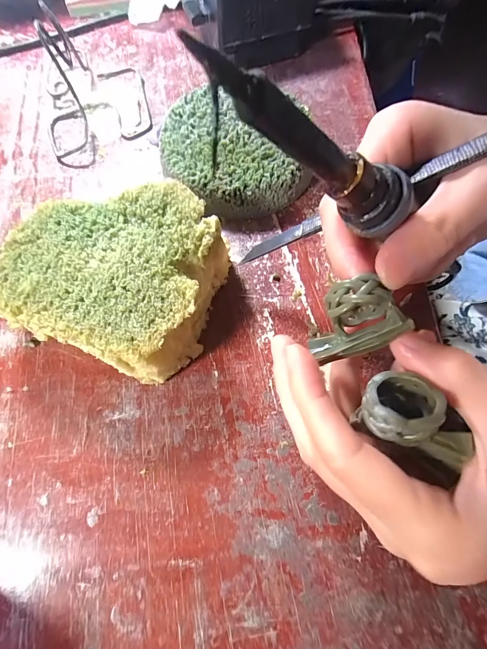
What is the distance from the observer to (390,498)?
9.4 centimetres

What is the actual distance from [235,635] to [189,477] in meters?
0.067

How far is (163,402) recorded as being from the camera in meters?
0.163

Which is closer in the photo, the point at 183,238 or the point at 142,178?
the point at 183,238

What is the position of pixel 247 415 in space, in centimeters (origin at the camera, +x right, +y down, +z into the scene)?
(0.2, 5.0, 16.0)

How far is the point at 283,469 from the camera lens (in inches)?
5.91

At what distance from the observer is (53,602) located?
0.129 meters

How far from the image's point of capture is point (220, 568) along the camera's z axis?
0.134 meters

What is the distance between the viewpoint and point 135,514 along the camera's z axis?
0.142 meters

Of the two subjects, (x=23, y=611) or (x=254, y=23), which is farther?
(x=254, y=23)

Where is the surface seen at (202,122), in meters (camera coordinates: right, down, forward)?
(-0.027, -0.131, 0.208)

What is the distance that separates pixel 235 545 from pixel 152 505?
1.73 inches

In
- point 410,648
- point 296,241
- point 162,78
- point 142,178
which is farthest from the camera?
point 162,78

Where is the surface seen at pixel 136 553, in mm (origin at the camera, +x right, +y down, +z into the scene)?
(-51, 109, 136)

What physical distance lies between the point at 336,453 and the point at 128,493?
10.8 centimetres

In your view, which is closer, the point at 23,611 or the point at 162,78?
the point at 23,611

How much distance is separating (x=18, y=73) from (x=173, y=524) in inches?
14.29

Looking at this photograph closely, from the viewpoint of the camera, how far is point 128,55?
0.274 meters

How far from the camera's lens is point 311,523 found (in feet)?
0.460

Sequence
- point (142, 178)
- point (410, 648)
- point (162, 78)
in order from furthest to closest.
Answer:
point (162, 78) → point (142, 178) → point (410, 648)

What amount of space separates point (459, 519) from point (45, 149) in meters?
0.319

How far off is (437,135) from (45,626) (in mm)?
261

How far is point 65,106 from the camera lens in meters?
0.250
